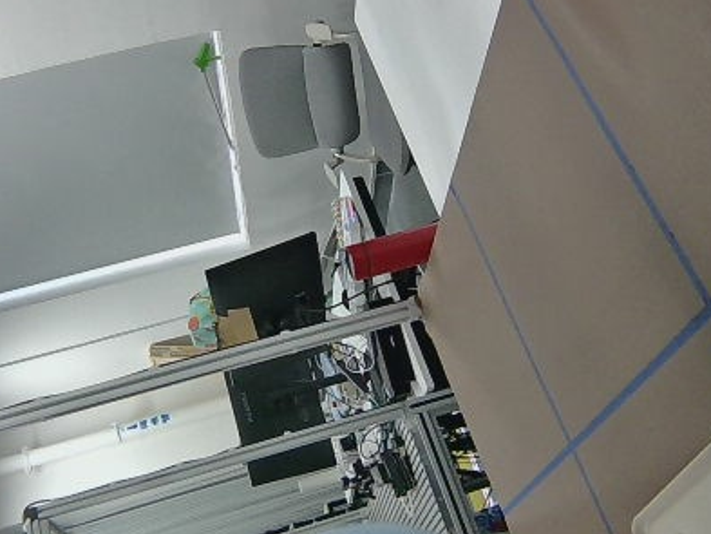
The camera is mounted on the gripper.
Prompt: What's the distance to the spot at pixel (644, 105) from the camera position? Report lengths in millimetres. Number only.
Response: 705

Prompt: Tell me how much more distant the spot at pixel (532, 408) is than the spot at pixel (590, 283). Report lengths in millimetres. Number only.
Response: 262

Prompt: What's the difference between how far the spot at pixel (521, 428) is and how far the spot at pixel (632, 444) is from the camera? Report lengths in millimetres. Number only.
Response: 314

Prompt: Could you estimate how far the spot at pixel (603, 107) is from the camera? Report lengths in millimetres. Number only.
Response: 768

